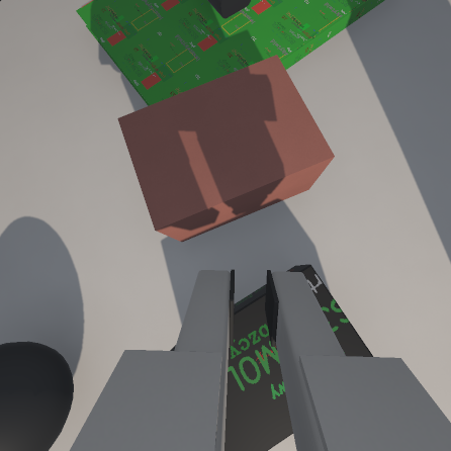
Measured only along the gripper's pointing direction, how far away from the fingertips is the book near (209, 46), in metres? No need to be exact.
It's 0.11 metres.
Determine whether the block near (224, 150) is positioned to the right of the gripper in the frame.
No
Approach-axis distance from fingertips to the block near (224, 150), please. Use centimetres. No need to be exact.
About 3 centimetres along the axis.
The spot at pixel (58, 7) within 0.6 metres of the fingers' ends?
Yes
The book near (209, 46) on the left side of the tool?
Yes
